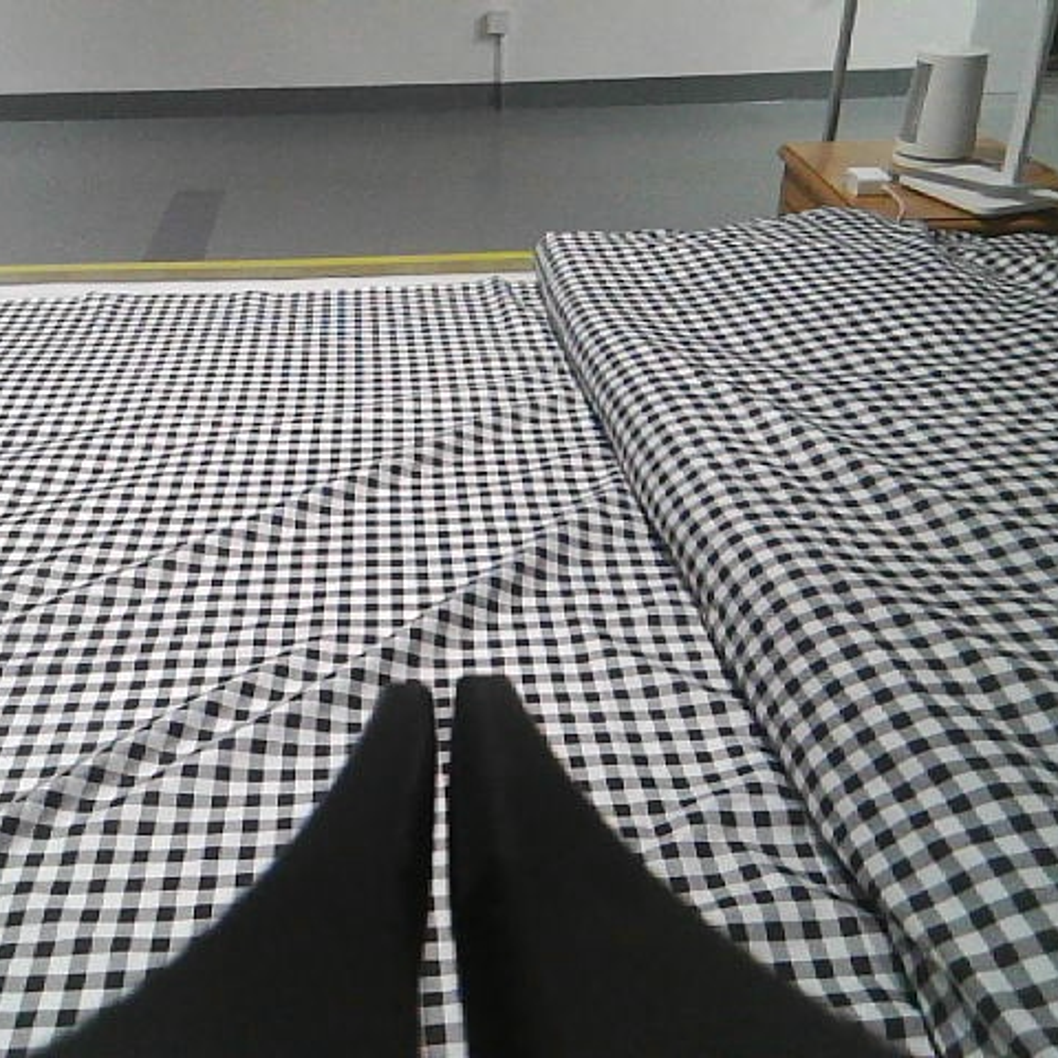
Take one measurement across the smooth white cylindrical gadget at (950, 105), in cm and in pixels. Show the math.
True size ≈ 11.1 cm
Endpoints: (909, 98), (978, 110)
Apparent size = sqrt((978 - 909)^2 + (110 - 98)^2) = 70 px
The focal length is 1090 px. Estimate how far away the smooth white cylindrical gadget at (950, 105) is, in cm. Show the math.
Distance from the camera = focal length * true size / apparent size = 1090 * 11.1 / 70 = 172.8 cm
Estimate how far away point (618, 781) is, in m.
0.691
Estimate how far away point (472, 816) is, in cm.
9.4
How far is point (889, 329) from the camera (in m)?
1.078
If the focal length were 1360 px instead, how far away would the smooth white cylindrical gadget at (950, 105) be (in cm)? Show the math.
Distance from the camera = focal length * true size / apparent size = 1360 * 11.1 / 70 = 215.7 cm
